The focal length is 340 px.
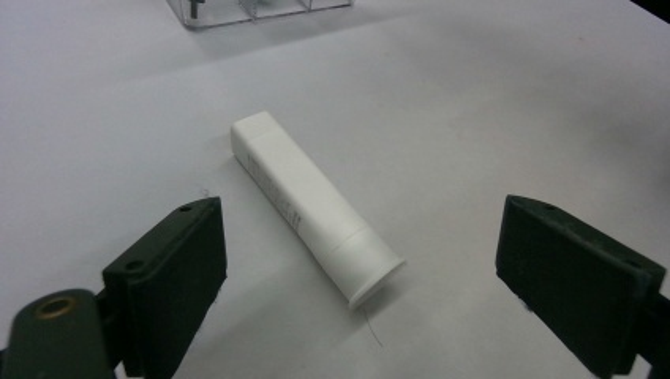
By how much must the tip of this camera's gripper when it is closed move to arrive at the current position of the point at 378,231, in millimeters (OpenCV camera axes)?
(9, 12, 38)

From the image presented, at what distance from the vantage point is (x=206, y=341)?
0.113 meters

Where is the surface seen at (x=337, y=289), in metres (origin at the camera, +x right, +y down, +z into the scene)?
(0.002, 0.039, 0.133)

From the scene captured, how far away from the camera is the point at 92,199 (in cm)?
13.2

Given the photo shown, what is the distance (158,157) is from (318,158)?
0.071 m

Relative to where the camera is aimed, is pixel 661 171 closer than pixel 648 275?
No

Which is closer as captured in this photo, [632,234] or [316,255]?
[316,255]

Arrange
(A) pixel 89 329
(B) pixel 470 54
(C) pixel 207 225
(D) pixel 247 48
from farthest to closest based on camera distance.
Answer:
(B) pixel 470 54 > (D) pixel 247 48 > (C) pixel 207 225 > (A) pixel 89 329

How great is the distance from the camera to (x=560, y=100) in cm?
24.5

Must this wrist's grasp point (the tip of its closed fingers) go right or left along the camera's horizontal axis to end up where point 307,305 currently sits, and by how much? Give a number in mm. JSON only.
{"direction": "left", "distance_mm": 20}

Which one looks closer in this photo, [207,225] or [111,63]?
[207,225]

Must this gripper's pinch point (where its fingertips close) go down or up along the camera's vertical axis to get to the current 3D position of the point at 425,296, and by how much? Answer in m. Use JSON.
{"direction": "down", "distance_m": 0.037}

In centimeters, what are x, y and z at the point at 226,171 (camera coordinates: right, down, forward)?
(-4.7, -0.8, 15.2)

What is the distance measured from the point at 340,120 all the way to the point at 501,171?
0.308ft

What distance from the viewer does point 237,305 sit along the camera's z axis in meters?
0.122

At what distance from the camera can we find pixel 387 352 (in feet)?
0.404

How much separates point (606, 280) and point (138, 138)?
170 mm

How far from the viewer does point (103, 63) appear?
0.173 m

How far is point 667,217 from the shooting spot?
0.648 feet

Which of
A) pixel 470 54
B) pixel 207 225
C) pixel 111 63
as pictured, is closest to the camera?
pixel 207 225

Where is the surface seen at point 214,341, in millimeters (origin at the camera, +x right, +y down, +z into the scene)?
(-40, 51, 114)

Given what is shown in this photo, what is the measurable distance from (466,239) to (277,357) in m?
0.098

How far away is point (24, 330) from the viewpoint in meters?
0.052

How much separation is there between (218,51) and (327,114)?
75 millimetres

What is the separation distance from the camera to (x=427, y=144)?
0.619 ft

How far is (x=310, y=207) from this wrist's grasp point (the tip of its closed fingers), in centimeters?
2.3

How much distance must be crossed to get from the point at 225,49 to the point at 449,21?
0.603 feet
